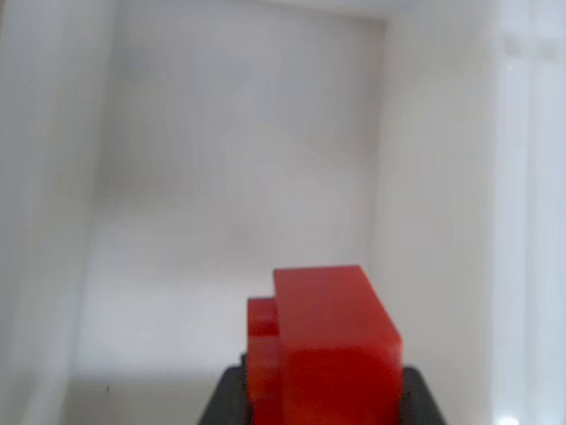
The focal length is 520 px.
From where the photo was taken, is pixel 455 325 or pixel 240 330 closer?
pixel 455 325

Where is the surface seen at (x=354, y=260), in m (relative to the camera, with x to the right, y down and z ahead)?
(0.027, 0.015, 0.198)

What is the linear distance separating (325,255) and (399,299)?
0.108ft

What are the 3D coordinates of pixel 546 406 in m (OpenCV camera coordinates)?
(0.062, 0.041, 0.128)

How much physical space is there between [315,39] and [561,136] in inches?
3.82

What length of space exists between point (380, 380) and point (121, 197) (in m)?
0.13

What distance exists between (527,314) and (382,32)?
0.11m

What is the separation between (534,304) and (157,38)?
0.463 ft

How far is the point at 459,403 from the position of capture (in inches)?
5.47

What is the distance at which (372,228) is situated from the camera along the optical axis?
0.20m

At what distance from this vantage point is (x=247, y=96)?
7.41 inches

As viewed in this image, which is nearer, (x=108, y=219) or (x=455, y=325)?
(x=455, y=325)

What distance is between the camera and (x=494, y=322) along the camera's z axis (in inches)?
4.97

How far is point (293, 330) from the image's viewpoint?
0.09m

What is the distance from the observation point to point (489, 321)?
127 millimetres

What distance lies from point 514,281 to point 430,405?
53 mm

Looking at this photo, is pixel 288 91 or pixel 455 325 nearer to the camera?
pixel 455 325

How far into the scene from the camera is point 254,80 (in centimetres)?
18.8

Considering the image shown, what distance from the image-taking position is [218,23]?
7.27 inches

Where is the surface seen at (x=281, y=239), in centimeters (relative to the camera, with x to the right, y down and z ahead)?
(0.0, 0.7, 19.3)

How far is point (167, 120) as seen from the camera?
18.4cm
